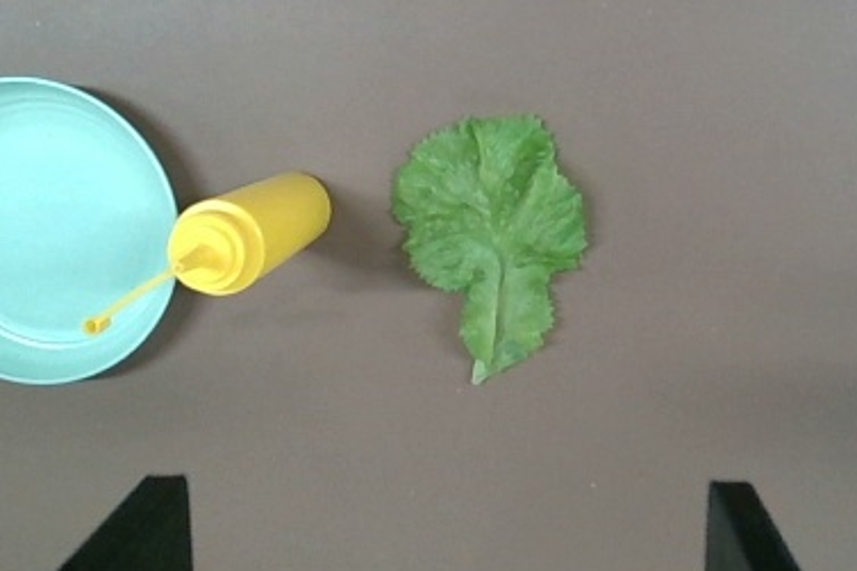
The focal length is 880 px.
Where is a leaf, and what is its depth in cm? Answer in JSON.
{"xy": [487, 205], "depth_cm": 54.6}
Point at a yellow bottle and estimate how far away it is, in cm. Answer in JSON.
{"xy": [233, 235], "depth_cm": 41.8}
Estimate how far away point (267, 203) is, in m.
0.467
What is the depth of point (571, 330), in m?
0.567
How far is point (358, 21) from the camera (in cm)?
55.2
